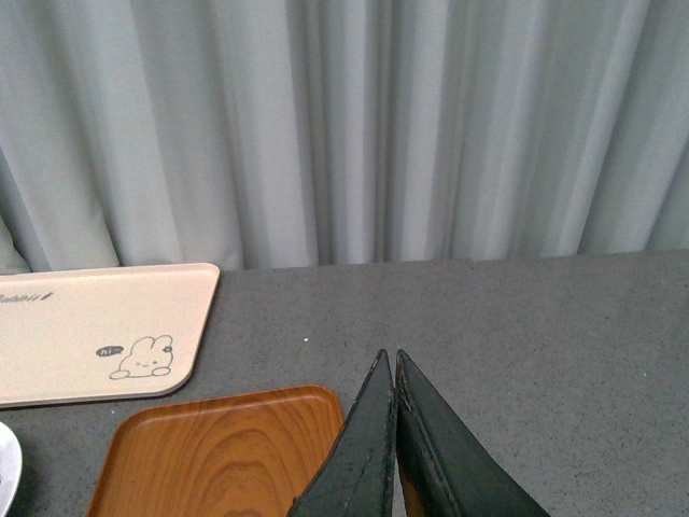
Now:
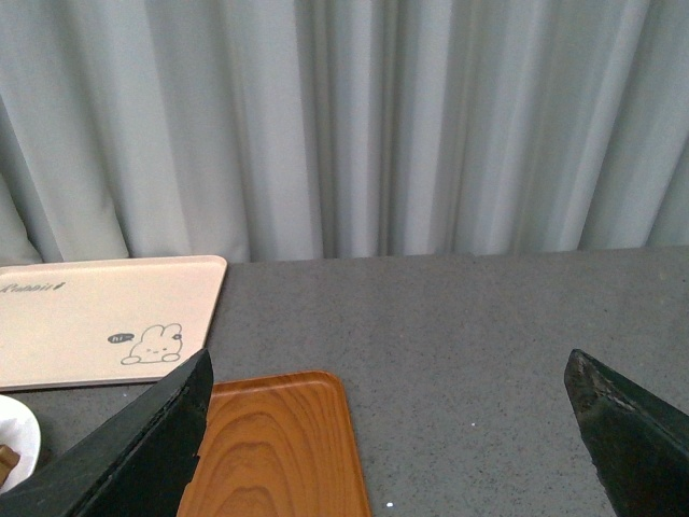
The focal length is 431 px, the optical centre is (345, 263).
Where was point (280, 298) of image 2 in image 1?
[274, 307]
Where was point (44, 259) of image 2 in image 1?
[32, 268]
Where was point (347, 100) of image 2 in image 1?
[341, 104]
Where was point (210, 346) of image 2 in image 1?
[202, 358]
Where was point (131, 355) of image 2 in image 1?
[120, 370]
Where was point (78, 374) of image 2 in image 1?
[64, 389]
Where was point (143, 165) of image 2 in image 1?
[132, 171]
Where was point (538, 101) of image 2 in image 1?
[537, 104]
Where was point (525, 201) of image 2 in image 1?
[524, 206]
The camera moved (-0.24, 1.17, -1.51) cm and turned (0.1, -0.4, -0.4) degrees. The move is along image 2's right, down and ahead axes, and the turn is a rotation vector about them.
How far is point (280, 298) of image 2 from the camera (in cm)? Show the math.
In image 1: (274, 307)
Lens distortion: small
With the camera's turn undone = (274, 307) rotated by (-0.1, 0.4, 0.4) degrees = (277, 307)
Parallax in y = 307 - 298 = 9 px, too small to triangulate
Estimated depth ≈ 62.4 cm
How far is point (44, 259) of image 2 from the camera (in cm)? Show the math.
In image 1: (32, 268)
Lens distortion: small
With the camera's turn undone = (32, 268) rotated by (-0.1, 0.4, 0.4) degrees = (37, 267)
Parallax in y = 267 - 259 = 8 px, too small to triangulate
Estimated depth ≈ 70.1 cm
